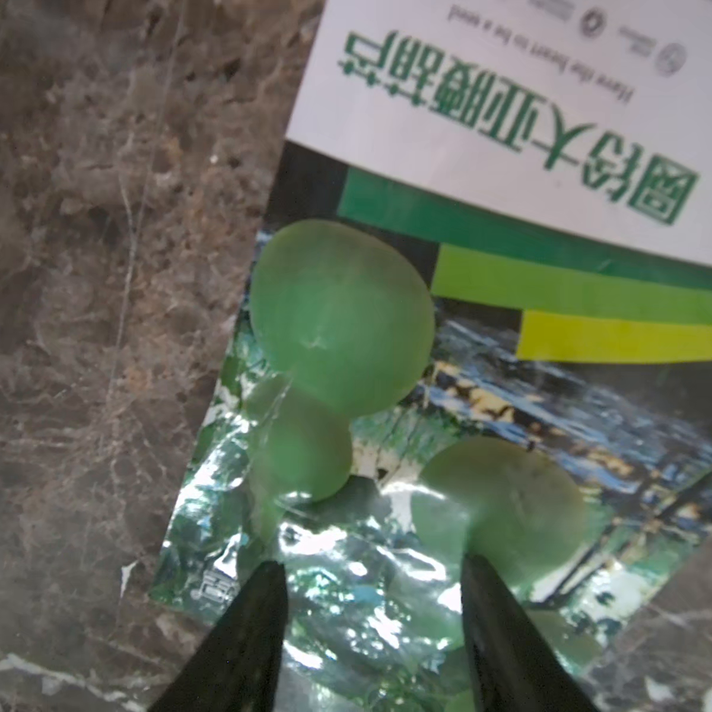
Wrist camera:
Input: To reach the glossy green gourd-print seed packet @ (597, 238), how far do I go left or right, up or down, forward or back?
[A] left: 0.043 m / up: 0.072 m / forward: 0.015 m [B] right: 0.043 m / down: 0.072 m / forward: 0.015 m [C] right: 0.043 m / up: 0.072 m / forward: 0.015 m [D] left: 0.043 m / down: 0.072 m / forward: 0.015 m
Output: C
